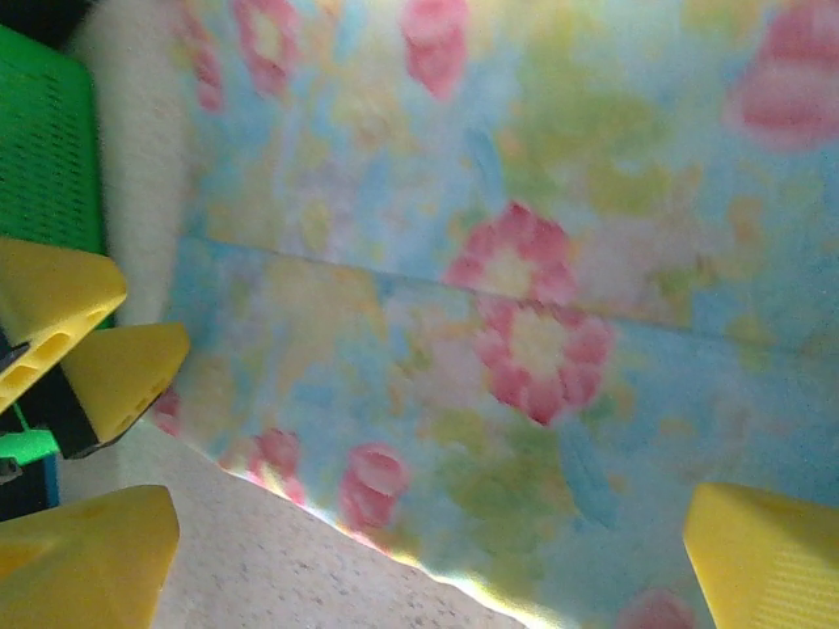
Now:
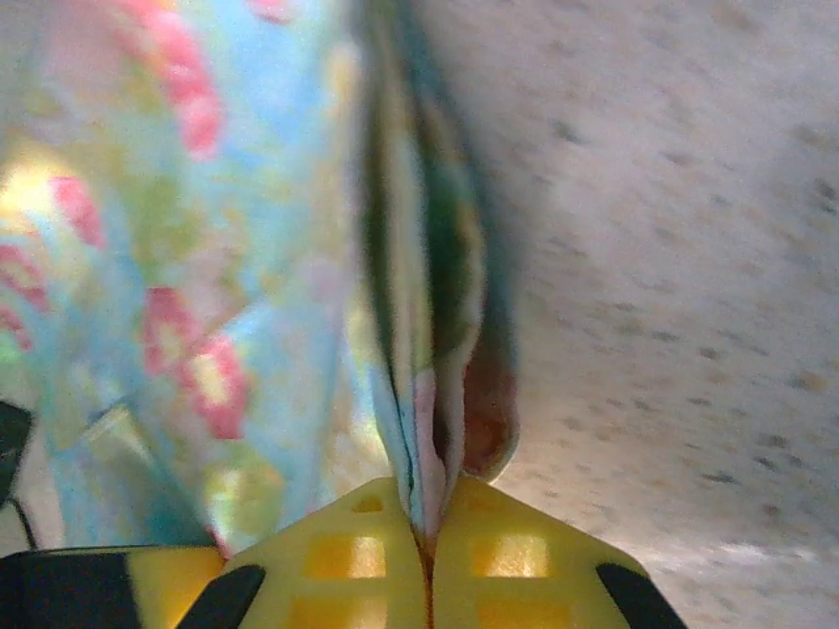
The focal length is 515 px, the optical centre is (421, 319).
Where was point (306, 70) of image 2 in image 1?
out of view
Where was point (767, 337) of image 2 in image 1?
out of view
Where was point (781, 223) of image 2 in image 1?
out of view
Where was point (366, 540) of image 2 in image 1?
moved
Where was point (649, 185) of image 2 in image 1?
out of view
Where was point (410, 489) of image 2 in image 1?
moved
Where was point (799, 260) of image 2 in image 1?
out of view
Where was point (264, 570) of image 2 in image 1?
on the gripper
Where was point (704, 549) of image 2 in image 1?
out of view
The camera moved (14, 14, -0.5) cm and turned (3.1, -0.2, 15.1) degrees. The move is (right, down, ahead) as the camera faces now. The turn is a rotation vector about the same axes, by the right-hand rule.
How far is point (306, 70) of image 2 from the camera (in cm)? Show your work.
Match in image 1: out of view, so can't triangulate
Estimated depth: about 12.4 cm
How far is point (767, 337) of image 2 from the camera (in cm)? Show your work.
Match in image 1: out of view, so can't triangulate
Estimated depth: about 8.1 cm
